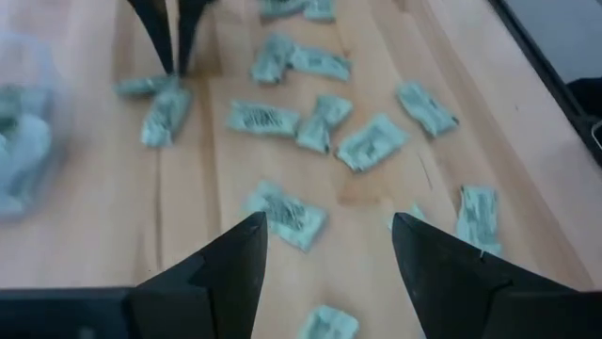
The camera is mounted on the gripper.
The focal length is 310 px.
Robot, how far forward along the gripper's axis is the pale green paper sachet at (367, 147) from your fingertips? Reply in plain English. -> Moving straight along its axis, the tool tip reaches the level of the pale green paper sachet at (367, 147) after 14.8 cm.
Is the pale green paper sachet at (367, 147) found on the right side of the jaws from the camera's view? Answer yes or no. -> yes
